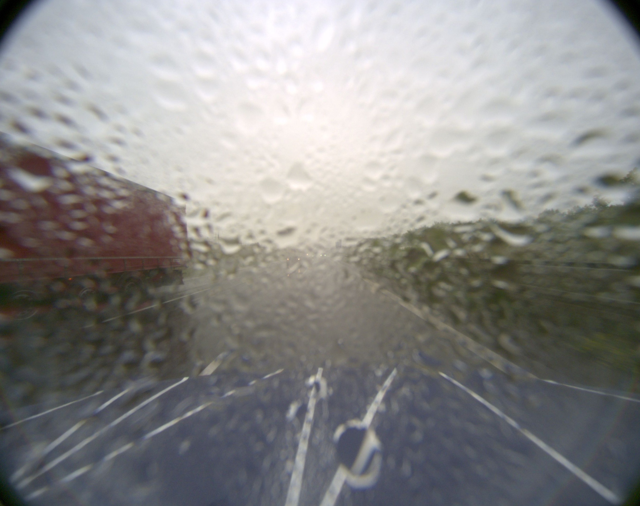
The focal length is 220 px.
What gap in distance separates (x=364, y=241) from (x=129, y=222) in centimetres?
786

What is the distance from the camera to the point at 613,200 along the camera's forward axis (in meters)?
56.9

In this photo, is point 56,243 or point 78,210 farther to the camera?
point 78,210

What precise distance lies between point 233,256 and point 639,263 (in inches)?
1957

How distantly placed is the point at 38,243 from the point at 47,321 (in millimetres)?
1688

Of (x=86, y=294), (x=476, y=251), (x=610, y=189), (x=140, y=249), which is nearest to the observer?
(x=86, y=294)

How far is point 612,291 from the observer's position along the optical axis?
3.27 meters

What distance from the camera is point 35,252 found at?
15.6ft

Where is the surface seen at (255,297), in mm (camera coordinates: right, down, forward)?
(-2548, 1614, 8750)

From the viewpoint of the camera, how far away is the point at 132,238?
722 cm

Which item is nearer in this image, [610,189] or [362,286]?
[362,286]

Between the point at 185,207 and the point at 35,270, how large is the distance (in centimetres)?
576

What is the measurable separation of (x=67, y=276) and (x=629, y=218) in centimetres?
6325

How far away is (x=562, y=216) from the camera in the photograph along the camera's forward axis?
156 ft

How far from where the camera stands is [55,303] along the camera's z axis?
511 centimetres

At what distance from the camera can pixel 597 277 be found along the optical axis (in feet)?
19.8

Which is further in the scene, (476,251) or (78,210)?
(476,251)

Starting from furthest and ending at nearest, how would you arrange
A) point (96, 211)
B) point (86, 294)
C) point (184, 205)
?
1. point (184, 205)
2. point (96, 211)
3. point (86, 294)

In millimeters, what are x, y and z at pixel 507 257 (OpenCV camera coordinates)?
(27800, 273, 33510)

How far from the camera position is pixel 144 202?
7.80m

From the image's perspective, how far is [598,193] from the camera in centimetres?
5692

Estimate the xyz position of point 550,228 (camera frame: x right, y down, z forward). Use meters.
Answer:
(42.38, -4.94, 41.64)

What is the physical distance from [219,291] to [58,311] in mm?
5230
